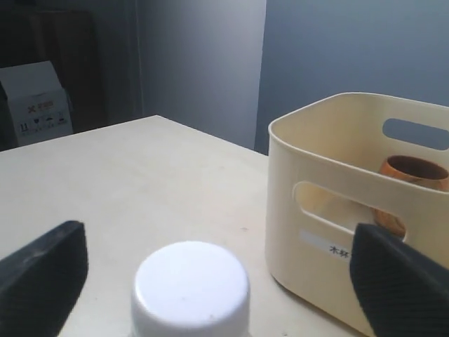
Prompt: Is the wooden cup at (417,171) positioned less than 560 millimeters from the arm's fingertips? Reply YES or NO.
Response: YES

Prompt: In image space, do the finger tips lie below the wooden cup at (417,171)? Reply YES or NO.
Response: YES

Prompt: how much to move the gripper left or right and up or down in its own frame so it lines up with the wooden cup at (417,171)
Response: right by 224 millimeters; down by 86 millimeters

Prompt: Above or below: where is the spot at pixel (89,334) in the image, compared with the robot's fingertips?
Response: below

